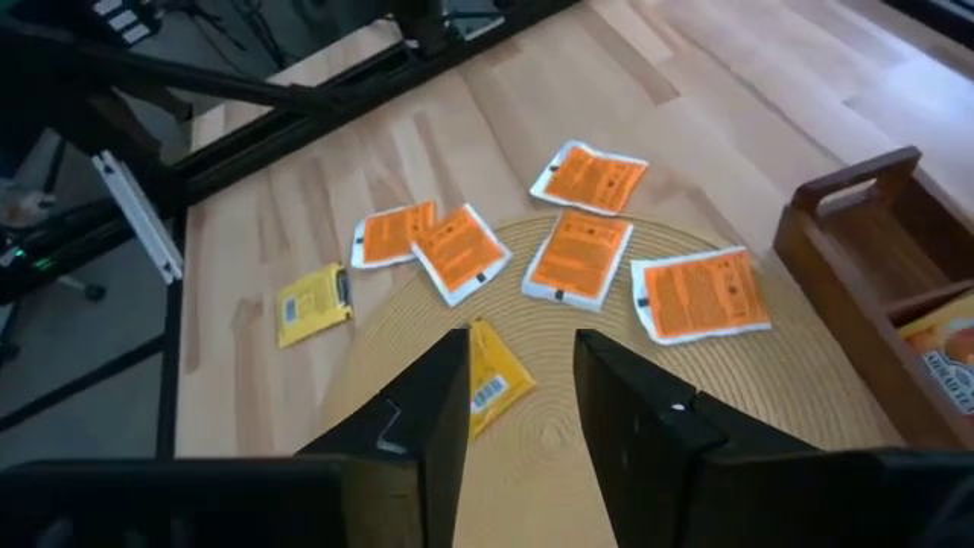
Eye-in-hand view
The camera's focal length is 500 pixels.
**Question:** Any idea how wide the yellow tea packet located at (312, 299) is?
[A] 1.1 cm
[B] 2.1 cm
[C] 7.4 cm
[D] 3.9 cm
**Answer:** [C]

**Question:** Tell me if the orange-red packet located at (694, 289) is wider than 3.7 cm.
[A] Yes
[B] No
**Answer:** [A]

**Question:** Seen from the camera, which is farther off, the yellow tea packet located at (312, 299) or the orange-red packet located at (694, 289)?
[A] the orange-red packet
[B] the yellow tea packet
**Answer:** [B]

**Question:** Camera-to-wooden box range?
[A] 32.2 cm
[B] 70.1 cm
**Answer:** [A]

